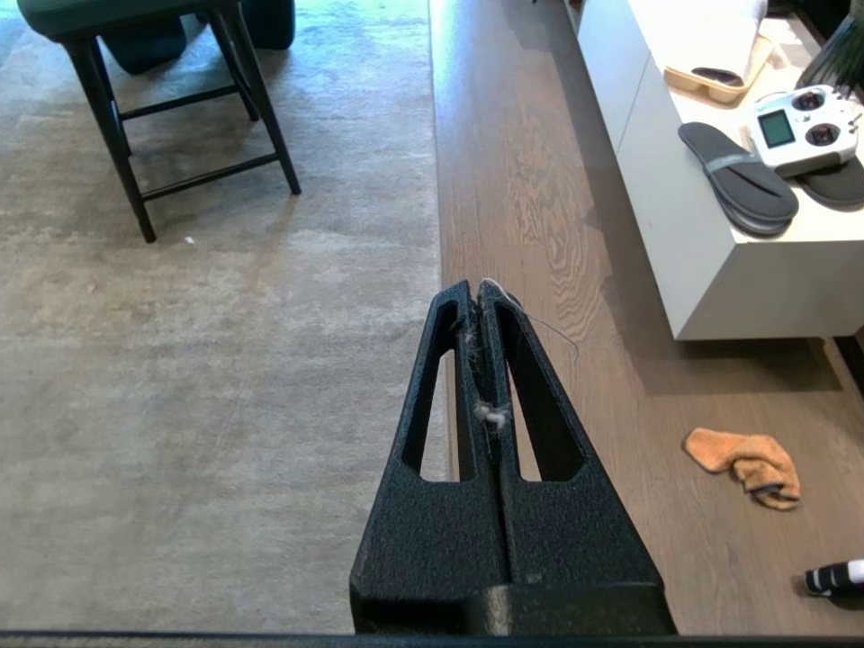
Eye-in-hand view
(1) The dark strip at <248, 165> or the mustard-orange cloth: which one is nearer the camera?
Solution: mustard-orange cloth
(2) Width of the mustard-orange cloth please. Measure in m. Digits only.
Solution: 0.10
